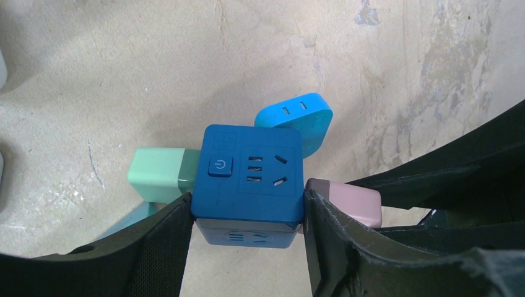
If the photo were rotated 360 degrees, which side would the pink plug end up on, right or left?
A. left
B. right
B
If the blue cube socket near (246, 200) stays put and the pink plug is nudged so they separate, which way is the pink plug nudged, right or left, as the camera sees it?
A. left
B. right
B
